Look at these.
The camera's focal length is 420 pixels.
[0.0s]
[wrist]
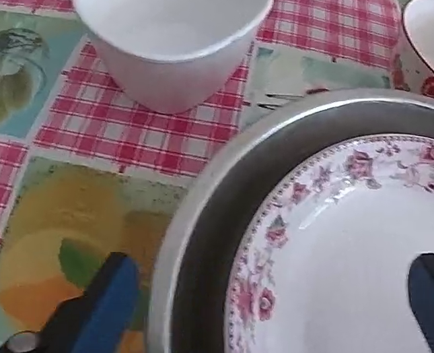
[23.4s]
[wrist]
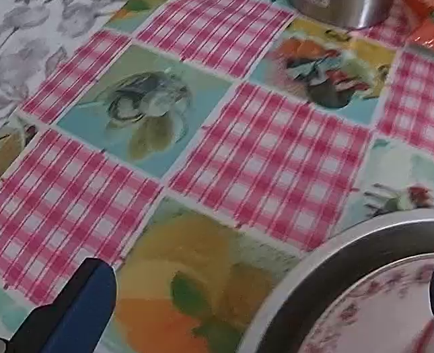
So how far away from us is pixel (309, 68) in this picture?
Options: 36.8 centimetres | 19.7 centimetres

36.8 centimetres

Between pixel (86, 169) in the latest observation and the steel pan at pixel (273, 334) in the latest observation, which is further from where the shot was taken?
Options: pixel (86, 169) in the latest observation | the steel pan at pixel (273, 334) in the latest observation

pixel (86, 169) in the latest observation

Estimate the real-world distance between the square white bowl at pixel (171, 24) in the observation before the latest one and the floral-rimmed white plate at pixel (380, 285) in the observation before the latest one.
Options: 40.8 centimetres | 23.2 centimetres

23.2 centimetres

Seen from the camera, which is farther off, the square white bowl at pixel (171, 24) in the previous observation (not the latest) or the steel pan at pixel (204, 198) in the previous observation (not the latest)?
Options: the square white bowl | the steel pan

the square white bowl

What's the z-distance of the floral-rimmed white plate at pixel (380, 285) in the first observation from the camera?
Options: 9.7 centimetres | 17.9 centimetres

17.9 centimetres

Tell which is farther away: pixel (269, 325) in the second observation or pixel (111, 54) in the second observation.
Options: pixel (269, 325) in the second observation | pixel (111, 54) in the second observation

pixel (111, 54) in the second observation

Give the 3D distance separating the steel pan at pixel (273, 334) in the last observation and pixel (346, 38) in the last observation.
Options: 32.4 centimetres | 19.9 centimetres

32.4 centimetres

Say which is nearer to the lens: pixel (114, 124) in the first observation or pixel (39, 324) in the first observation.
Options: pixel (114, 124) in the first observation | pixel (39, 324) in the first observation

pixel (39, 324) in the first observation

